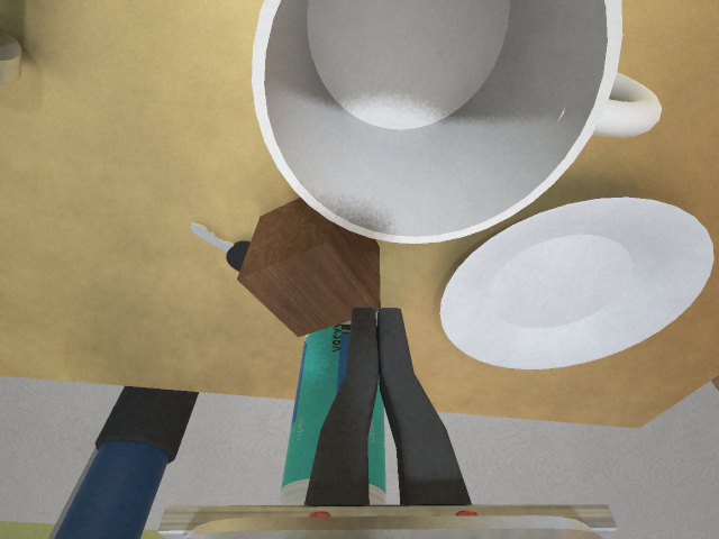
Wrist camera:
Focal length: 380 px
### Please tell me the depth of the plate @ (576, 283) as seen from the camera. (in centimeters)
Looks like 25.5 centimeters.

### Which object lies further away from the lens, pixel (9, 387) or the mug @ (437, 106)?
Farther: pixel (9, 387)

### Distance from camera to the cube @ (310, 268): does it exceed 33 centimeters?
no

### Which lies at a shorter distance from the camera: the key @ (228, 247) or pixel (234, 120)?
Going with pixel (234, 120).

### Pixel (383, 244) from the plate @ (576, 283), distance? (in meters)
Roughly 0.135 meters.

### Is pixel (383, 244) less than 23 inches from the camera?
yes

